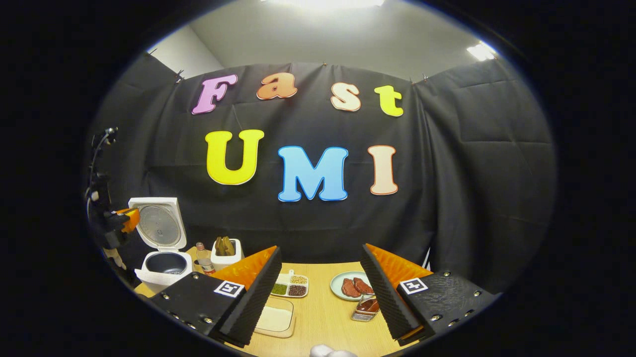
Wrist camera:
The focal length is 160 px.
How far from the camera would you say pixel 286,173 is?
Approx. 77 centimetres
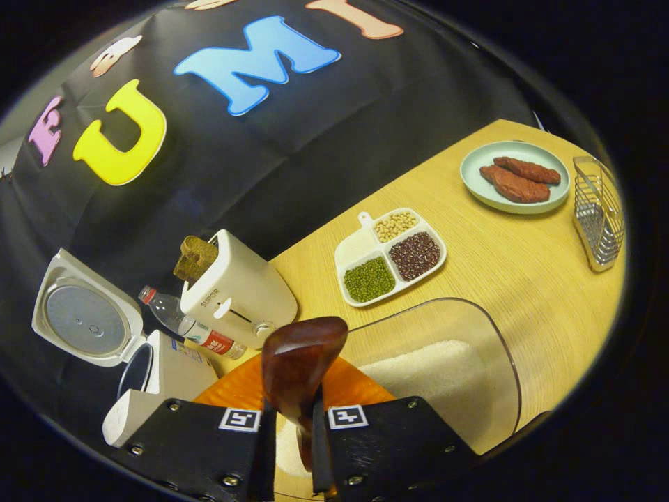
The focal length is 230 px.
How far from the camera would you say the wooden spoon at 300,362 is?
Approx. 7 centimetres
